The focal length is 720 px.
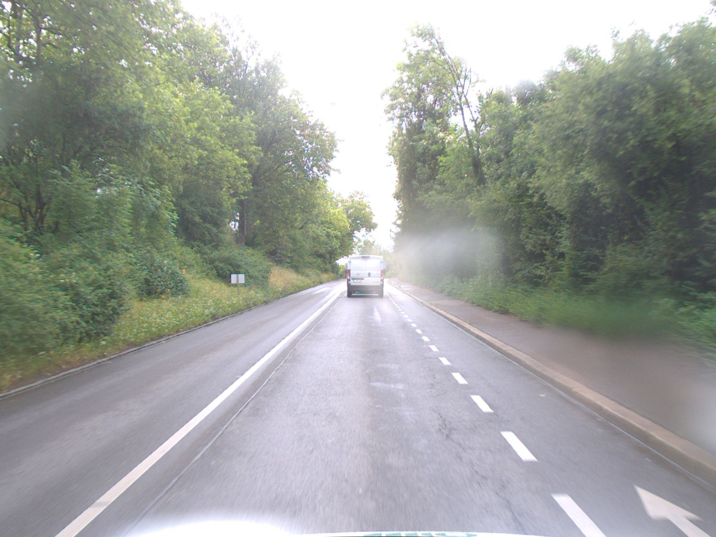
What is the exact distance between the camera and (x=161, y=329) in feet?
59.9

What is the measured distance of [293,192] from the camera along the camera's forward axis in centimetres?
5484

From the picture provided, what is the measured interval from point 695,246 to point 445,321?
11.2 m

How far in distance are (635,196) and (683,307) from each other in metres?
3.22

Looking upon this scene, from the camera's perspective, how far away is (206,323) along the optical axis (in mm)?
23059

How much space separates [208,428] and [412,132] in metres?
42.1

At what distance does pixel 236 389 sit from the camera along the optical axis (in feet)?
31.2

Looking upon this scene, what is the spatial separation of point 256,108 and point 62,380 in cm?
4049

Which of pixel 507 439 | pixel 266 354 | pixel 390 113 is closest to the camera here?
pixel 507 439

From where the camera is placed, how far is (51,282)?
43.2 feet

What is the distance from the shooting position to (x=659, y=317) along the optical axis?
10326 millimetres

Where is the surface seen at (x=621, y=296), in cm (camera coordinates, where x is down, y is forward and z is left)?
(54, 1413, -522)

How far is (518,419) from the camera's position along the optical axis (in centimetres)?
741

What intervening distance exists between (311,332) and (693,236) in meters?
9.60

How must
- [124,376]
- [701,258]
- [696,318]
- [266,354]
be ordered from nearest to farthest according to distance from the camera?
[696,318], [701,258], [124,376], [266,354]

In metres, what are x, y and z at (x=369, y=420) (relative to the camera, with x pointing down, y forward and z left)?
(1.49, 7.45, -0.12)

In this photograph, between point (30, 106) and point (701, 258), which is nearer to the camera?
point (701, 258)

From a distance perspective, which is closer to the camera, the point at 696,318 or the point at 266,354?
the point at 696,318

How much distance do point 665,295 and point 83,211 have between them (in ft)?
38.8

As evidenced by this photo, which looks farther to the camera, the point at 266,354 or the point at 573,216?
the point at 573,216

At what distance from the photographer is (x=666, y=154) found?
10.2m

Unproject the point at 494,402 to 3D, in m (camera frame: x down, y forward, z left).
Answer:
(1.48, 8.32, -1.58)

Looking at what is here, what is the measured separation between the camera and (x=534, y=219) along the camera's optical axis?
64.9 feet
